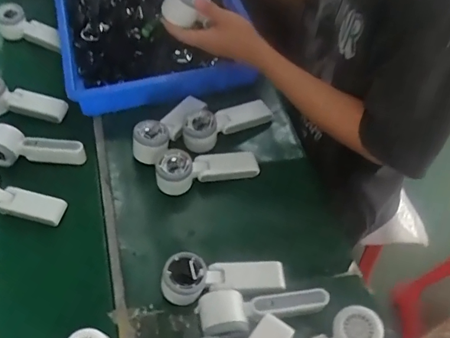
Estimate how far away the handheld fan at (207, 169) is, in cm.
73.8
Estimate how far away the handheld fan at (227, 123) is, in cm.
79.3
